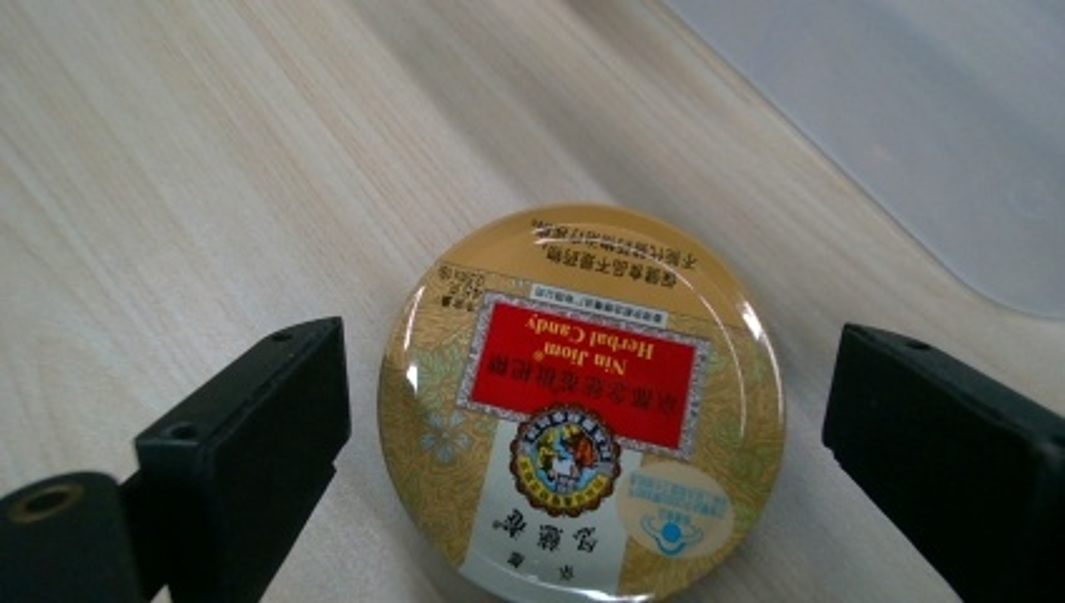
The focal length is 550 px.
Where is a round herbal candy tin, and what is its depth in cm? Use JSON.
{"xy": [581, 405], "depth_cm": 9.4}
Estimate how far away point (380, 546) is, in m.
0.110
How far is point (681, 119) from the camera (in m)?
0.132
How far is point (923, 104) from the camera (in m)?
0.132
